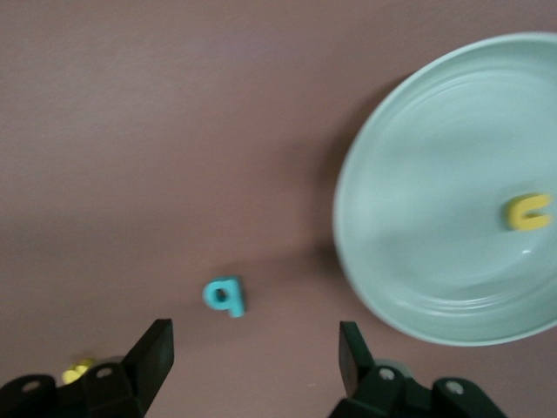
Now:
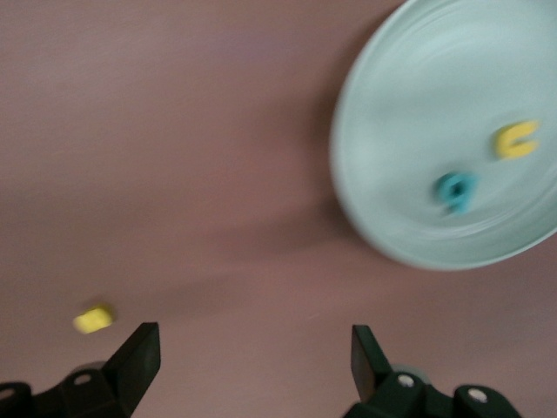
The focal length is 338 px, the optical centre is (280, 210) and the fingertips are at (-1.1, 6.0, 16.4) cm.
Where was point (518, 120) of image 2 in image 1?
[530, 192]
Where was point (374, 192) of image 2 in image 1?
[370, 245]
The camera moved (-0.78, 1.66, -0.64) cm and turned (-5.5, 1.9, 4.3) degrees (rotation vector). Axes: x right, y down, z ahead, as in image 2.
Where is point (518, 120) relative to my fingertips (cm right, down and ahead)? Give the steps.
Same point in image 1: (530, 192)
Lens distortion: small
With the camera's turn undone = (530, 192) rotated by (5.5, -1.9, -4.3) degrees = (513, 142)
Parallax in y = 142 - 120 = 22 px
Pixels from centre = 142 - 210 = -68 px
Depth = (focal length * move down - pixels from centre * move ahead) / parallax = (338 * 1.66 - (-68) * (-0.64)) / 22 = (561.08 - 43.52) / 22 = 517.56 / 22 = 23.5 cm
Right of the camera ~ 16.7 cm
Down from the camera ~ -6.3 cm
Offset = (right, down, depth) - fingertips = (16.7, -6.3, 23.5) - (-1.1, 6.0, 16.4) = (17.8, -12.3, 7.1) cm
Between the fingers? no
